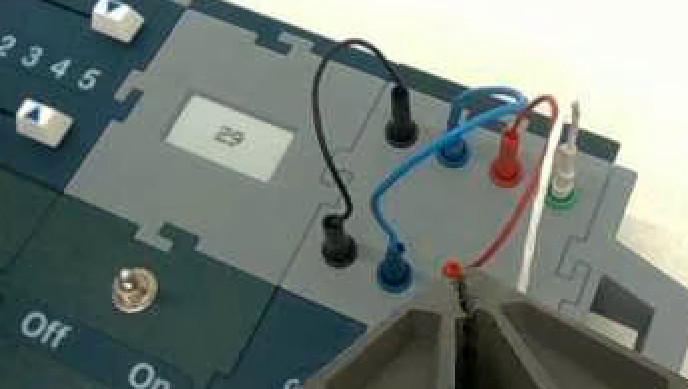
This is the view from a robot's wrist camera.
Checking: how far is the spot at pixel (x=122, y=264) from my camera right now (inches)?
~13.2 inches.
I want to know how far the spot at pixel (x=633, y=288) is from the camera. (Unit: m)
~0.309 meters.
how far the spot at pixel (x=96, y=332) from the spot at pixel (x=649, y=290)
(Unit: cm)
~20.6 centimeters.
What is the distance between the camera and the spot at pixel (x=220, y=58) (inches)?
~14.6 inches.
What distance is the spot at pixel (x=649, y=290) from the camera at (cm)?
~30.9 centimeters.
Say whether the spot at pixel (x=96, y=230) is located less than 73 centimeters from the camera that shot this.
Yes.
